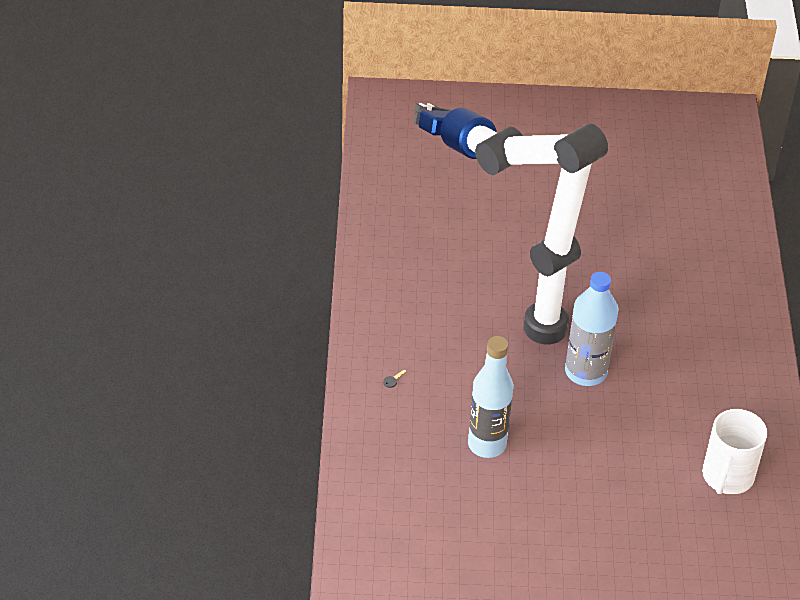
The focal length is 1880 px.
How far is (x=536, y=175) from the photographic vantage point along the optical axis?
130.75 inches

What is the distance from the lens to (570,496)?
2841 mm

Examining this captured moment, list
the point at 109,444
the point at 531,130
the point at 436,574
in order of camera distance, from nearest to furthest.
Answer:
the point at 436,574
the point at 531,130
the point at 109,444

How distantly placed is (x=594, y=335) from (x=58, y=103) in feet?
6.170

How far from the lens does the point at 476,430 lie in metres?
2.851

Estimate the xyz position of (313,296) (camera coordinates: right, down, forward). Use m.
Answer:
(-0.182, -0.007, 3.957)

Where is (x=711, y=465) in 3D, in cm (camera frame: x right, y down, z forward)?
(47.1, 25.0, 283.6)

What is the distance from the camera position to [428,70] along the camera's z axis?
3.471 meters

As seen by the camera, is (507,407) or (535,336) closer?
(507,407)

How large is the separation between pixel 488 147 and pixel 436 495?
0.530 metres

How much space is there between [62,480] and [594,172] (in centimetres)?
118.1

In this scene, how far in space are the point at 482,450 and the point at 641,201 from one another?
64.6cm

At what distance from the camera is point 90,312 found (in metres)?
3.906

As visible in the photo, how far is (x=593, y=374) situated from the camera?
2.972 m

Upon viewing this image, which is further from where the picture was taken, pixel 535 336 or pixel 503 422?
pixel 535 336

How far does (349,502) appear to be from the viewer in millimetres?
2820

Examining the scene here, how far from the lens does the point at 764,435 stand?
9.197 ft
